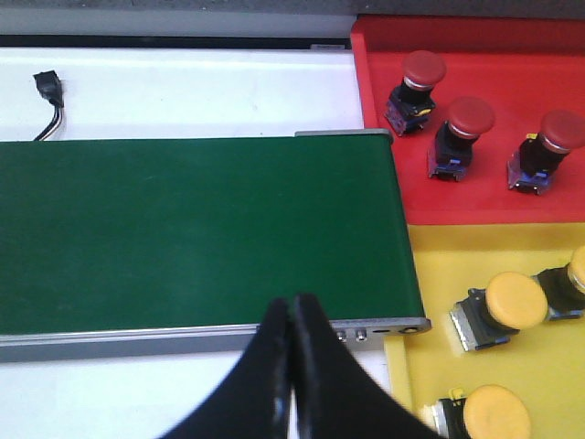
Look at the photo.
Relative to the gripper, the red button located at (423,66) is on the right.
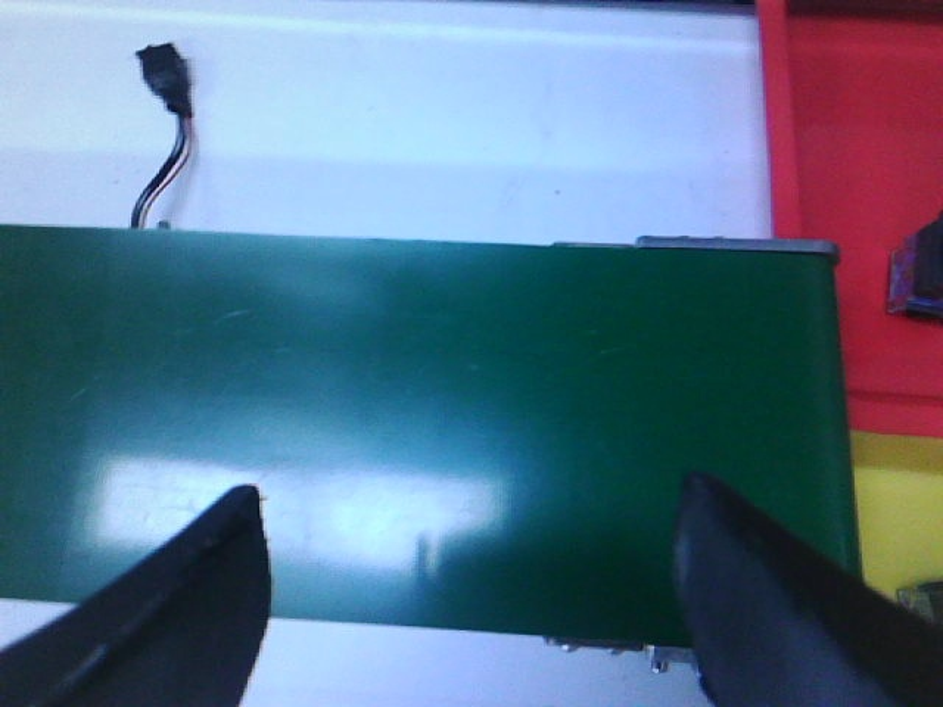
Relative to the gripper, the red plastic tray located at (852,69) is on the right.
